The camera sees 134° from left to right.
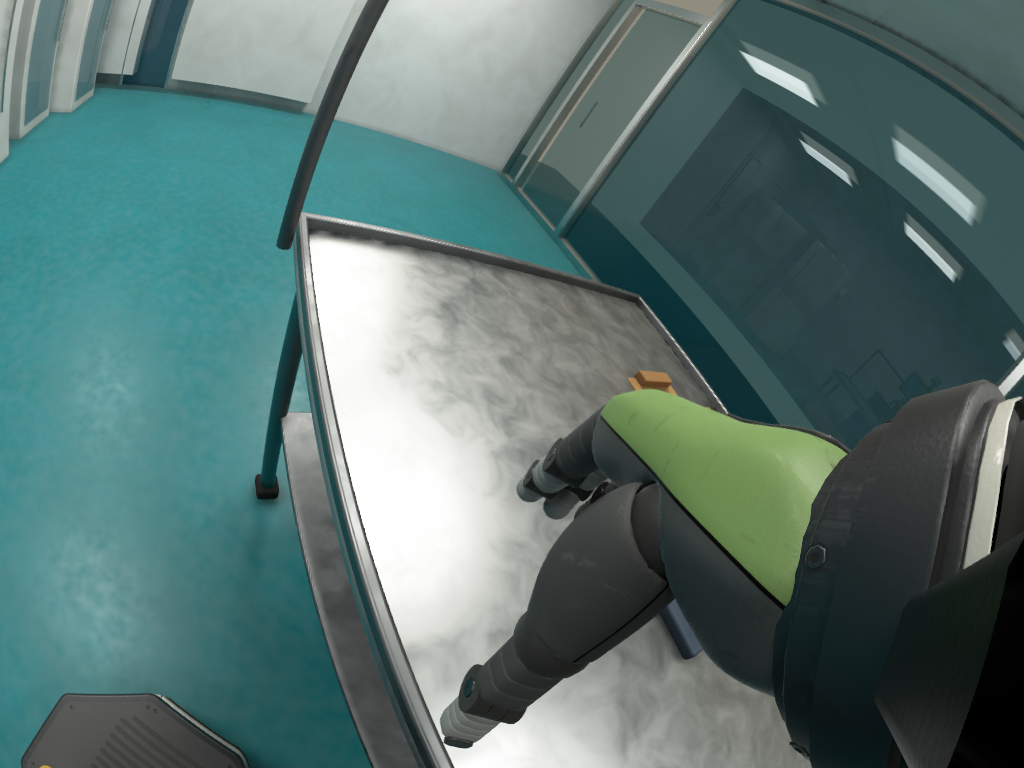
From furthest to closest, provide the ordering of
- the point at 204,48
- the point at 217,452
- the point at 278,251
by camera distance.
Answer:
the point at 204,48, the point at 278,251, the point at 217,452

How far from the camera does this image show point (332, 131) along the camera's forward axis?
3.34 m

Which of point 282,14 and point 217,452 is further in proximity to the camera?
point 282,14

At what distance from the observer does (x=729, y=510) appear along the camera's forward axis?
0.06m

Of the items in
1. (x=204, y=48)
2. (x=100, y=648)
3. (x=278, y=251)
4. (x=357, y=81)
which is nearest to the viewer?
(x=100, y=648)

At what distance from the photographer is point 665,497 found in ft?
0.26

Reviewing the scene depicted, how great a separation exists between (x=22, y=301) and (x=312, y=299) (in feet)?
5.49

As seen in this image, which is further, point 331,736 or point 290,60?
point 290,60

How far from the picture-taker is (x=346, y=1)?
2.56 meters

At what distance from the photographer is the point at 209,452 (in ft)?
3.67

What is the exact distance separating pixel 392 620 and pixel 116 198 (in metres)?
2.54

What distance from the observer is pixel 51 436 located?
2.588 ft

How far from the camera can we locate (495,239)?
330.7 centimetres

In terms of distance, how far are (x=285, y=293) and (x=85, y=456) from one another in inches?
43.93

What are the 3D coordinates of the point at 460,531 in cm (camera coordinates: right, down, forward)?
(-5.4, 15.5, 44.2)

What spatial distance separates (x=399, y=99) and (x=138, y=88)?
2.65 m

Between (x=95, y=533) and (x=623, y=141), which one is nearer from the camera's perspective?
(x=95, y=533)

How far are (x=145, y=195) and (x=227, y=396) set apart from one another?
4.820 ft

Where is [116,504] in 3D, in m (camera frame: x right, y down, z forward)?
(-1.097, 0.334, 0.836)

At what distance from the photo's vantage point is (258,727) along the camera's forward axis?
0.70 metres

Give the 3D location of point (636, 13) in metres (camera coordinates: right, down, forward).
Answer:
(1.250, -3.720, 3.181)

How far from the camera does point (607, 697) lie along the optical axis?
37.7 centimetres

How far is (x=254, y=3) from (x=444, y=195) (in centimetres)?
253.2
